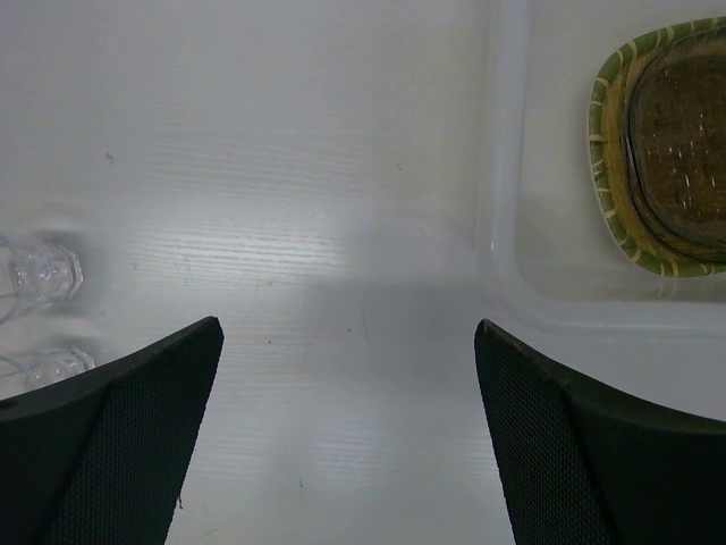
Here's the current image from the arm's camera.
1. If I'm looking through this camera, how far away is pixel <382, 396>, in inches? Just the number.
13.3
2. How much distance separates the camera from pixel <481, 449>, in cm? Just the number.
34.1
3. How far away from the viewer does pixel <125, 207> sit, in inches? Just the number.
12.9
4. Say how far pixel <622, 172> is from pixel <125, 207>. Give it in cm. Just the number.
35.5
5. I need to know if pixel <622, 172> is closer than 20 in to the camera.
yep
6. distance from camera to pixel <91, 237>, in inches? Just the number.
12.9
